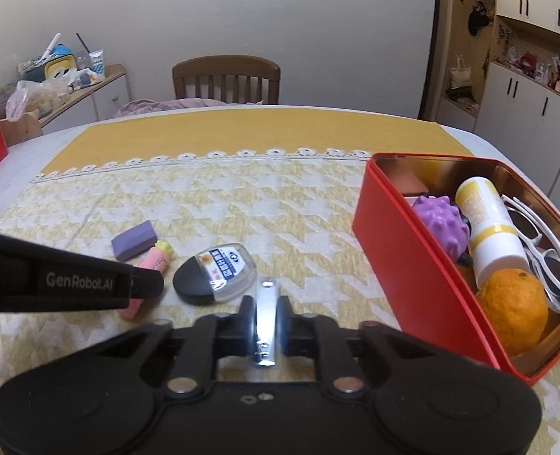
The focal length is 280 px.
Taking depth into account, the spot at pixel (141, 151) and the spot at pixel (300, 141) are twenty-one centimetres apart.
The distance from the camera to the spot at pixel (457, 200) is twenty-two centimetres.
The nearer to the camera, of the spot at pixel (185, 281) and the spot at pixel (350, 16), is the spot at pixel (185, 281).
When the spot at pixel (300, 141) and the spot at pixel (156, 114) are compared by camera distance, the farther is the spot at pixel (156, 114).
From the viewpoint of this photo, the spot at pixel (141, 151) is thirty-three centimetres away.
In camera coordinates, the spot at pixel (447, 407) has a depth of four centimetres.
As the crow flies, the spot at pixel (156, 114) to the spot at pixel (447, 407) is fifty-three centimetres.
